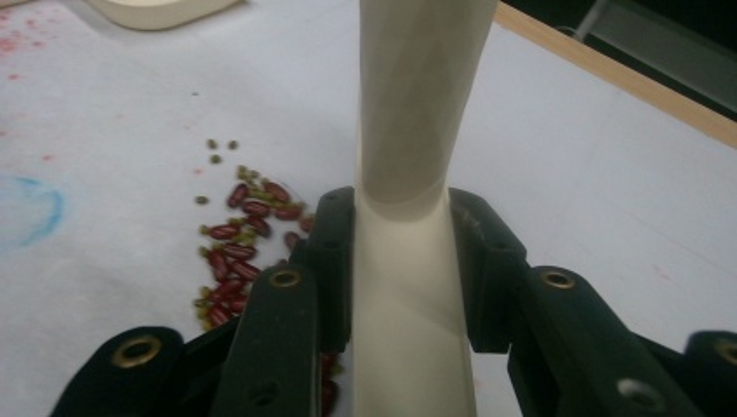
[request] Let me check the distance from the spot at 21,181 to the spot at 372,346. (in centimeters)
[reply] 20.0 cm.
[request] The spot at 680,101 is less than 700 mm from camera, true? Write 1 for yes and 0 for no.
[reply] 1
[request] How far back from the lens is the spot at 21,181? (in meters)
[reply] 0.180 m.
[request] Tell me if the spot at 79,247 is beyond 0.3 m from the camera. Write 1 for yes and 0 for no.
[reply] 0
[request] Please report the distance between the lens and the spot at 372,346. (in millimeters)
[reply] 79 mm.
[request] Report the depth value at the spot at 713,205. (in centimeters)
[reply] 27.1 cm.
